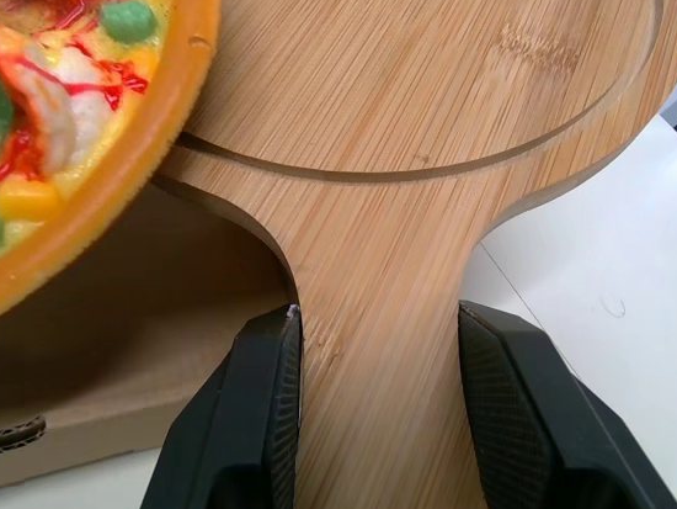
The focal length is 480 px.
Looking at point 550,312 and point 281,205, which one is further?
point 550,312

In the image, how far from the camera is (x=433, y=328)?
9.6cm

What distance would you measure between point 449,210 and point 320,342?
0.043 meters

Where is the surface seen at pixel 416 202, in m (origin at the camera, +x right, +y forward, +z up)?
(0.018, 0.111, 0.012)

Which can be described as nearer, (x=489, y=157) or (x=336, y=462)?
(x=336, y=462)

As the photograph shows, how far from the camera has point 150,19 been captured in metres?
0.110

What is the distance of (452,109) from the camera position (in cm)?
12.3

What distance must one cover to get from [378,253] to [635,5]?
116 mm

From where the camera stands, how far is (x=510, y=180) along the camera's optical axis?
0.115m

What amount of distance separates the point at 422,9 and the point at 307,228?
7.7cm

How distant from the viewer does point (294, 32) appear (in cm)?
13.3

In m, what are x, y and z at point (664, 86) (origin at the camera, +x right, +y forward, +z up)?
(0.090, 0.131, 0.046)

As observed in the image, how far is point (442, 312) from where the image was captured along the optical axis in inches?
3.84

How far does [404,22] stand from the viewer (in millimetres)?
135

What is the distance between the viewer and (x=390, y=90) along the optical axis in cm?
12.5

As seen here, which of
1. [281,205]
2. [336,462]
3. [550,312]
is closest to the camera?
[336,462]

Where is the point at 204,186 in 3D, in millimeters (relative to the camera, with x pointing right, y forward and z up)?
(-31, 112, 16)

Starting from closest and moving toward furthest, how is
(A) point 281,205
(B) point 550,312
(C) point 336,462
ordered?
1. (C) point 336,462
2. (A) point 281,205
3. (B) point 550,312

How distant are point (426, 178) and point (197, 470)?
0.082 metres

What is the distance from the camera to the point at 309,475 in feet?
0.272

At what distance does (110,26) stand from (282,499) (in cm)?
10.5

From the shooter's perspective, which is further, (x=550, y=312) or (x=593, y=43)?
(x=550, y=312)
